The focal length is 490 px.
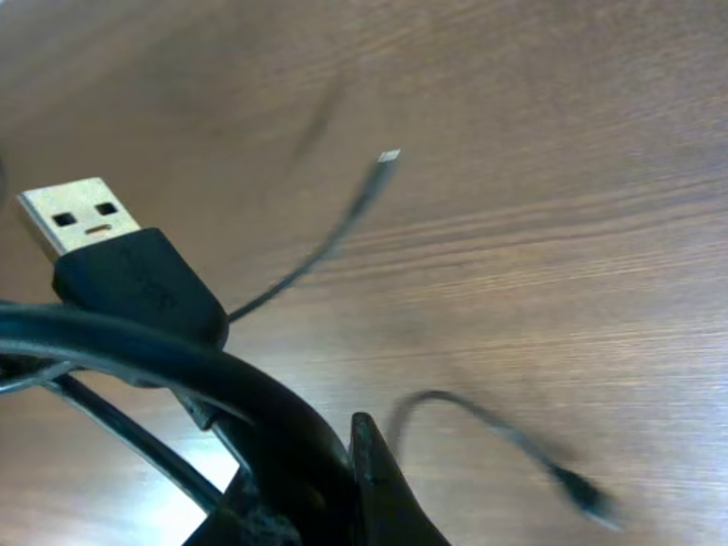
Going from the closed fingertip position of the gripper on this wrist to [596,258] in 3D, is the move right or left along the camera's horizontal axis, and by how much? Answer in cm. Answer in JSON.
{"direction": "right", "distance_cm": 16.5}

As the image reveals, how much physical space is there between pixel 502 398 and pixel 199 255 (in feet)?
1.019

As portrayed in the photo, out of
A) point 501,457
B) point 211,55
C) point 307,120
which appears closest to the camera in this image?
point 501,457

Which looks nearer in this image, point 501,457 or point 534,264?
point 534,264

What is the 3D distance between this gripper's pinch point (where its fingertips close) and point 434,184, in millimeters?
312

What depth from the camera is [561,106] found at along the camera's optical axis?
342 millimetres

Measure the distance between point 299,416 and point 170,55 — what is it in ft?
1.602

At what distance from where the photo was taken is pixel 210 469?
0.520 m

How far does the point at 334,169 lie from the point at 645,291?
244 millimetres

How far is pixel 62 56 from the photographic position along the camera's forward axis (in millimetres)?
526

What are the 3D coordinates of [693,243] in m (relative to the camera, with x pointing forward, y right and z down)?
(0.325, 0.206, -0.019)

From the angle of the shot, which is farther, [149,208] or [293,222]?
[149,208]

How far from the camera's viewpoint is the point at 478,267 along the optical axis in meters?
0.378

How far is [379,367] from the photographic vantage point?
42.2cm

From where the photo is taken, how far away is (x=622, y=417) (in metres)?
0.355

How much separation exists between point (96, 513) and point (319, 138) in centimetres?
56.8

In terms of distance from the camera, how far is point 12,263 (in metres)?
0.615

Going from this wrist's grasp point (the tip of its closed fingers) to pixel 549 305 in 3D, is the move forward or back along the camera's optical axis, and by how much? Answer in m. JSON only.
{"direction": "forward", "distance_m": 0.269}

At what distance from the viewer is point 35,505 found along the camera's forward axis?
67.3 cm

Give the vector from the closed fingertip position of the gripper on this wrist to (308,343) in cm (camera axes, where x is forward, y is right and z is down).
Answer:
(35.3, -4.3, 3.0)

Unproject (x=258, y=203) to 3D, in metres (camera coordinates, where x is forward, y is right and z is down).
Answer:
(0.448, -0.098, -0.064)

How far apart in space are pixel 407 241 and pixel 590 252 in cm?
13.0

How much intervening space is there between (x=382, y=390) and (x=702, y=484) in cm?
22.7

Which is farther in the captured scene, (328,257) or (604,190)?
(328,257)

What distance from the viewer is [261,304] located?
0.462m

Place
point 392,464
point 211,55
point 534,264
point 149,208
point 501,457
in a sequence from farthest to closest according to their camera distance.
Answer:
1. point 149,208
2. point 211,55
3. point 501,457
4. point 534,264
5. point 392,464

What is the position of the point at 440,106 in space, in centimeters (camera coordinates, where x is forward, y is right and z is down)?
(37.3, 5.7, -12.4)
